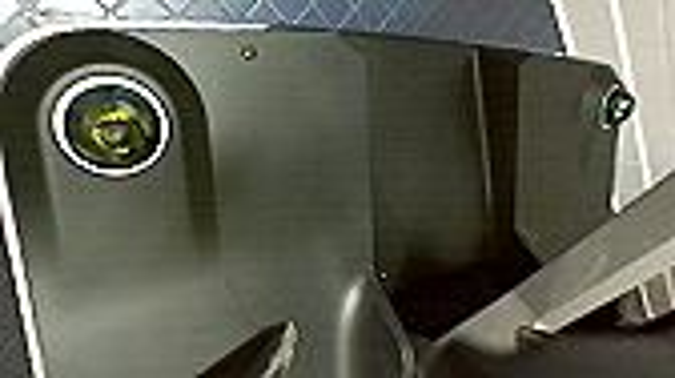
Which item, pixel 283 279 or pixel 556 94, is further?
pixel 556 94

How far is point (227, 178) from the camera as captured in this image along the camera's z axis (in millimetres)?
233

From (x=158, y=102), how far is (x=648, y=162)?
1230mm

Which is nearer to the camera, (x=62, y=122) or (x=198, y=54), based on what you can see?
(x=62, y=122)

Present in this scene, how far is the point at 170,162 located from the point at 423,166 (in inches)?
9.54

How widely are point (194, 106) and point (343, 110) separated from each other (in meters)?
0.11

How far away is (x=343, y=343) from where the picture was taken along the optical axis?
0.29 meters

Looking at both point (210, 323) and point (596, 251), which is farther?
point (210, 323)

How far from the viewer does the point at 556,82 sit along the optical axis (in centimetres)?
40.1

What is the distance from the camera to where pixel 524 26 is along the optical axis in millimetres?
750

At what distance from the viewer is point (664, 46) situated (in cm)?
72.6

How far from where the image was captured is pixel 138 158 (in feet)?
0.63

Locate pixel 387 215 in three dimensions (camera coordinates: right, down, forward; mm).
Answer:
(52, 15, 342)

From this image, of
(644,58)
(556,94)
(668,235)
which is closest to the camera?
(668,235)

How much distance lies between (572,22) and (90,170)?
97.8 cm

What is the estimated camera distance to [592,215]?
1.574 feet

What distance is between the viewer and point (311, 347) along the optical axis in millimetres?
280

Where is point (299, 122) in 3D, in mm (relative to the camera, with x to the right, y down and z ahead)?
(-23, -54, 255)

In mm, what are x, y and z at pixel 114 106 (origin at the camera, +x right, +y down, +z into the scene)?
(-109, -46, 179)

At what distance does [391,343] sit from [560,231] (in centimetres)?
29.7

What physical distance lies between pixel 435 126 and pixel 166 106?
0.26 metres

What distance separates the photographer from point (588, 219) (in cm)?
47.4

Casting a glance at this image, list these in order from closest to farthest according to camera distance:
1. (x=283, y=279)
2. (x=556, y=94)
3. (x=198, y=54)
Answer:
(x=198, y=54) → (x=283, y=279) → (x=556, y=94)
